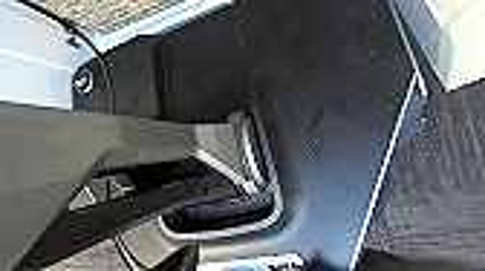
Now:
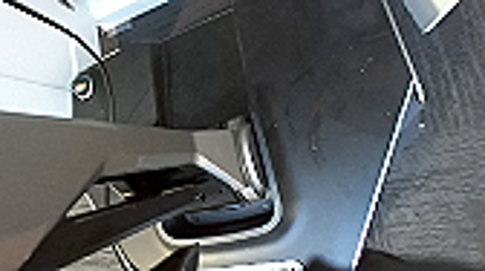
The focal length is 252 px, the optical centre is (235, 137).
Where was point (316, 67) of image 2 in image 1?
[317, 61]
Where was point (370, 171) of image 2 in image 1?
[371, 167]
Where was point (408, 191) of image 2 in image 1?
[409, 186]
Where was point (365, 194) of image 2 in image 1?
[365, 191]
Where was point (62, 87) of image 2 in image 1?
[62, 82]
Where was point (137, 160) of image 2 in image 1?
[136, 153]
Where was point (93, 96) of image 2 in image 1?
[93, 90]
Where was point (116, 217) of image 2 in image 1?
[116, 211]
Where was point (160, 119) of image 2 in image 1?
[160, 113]
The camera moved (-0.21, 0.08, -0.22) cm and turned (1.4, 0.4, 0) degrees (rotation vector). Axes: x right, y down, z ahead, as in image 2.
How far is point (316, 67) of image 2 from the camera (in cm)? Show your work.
In image 1: (317, 61)
Lens distortion: small
Without the rotation = (317, 61) rotated by (-1.4, -0.4, 0) degrees = (314, 68)
Parallax in x = 314 - 316 = -2 px, too small to triangulate
Depth: about 40.1 cm
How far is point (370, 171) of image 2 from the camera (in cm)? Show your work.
In image 1: (371, 167)
Lens distortion: small
Without the rotation = (371, 167) rotated by (-1.4, -0.4, 0) degrees = (369, 173)
Parallax in y = 173 - 171 = 2 px, too small to triangulate
Depth: about 35.3 cm
